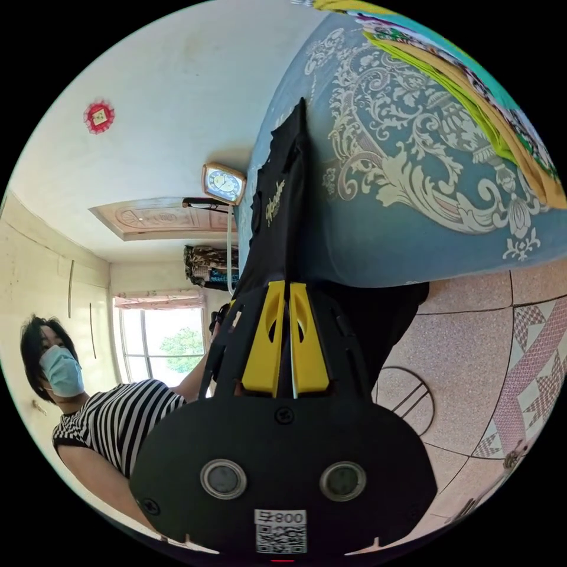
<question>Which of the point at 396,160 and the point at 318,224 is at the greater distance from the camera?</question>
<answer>The point at 318,224.</answer>
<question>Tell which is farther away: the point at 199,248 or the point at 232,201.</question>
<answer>The point at 199,248.</answer>
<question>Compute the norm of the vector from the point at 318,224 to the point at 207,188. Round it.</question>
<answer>1.7 m.</answer>
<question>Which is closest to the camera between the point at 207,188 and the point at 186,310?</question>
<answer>The point at 207,188.</answer>
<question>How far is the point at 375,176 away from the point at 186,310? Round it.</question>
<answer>4.6 m.</answer>
